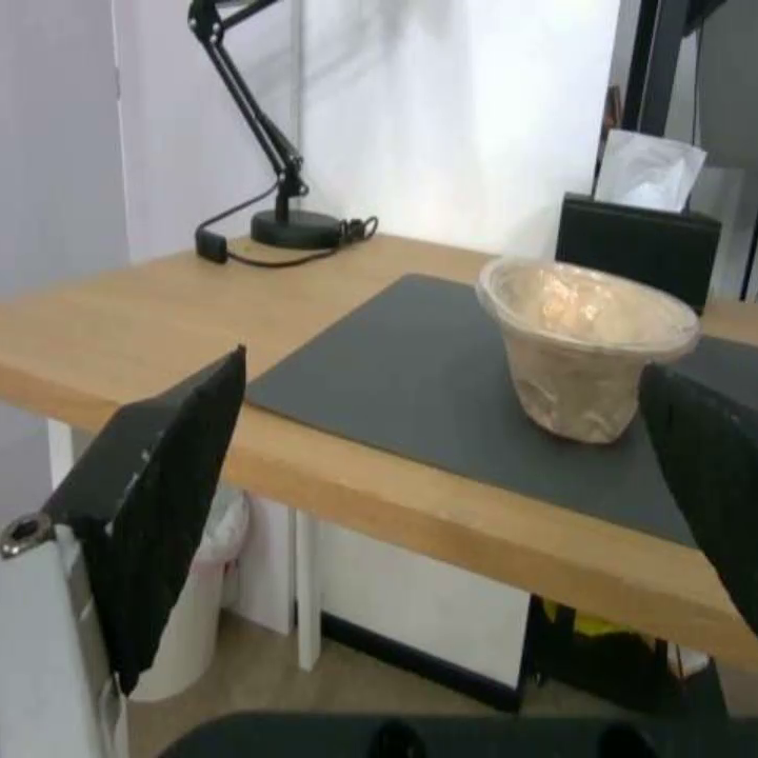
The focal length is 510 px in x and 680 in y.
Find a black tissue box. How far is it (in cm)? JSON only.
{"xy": [660, 248], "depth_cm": 66.4}
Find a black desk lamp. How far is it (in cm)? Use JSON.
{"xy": [284, 227], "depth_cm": 76.3}
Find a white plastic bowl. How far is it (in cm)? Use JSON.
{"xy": [597, 343], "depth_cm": 27.8}
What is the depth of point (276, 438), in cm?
32.8
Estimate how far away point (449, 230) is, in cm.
91.4
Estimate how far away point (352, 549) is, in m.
1.177
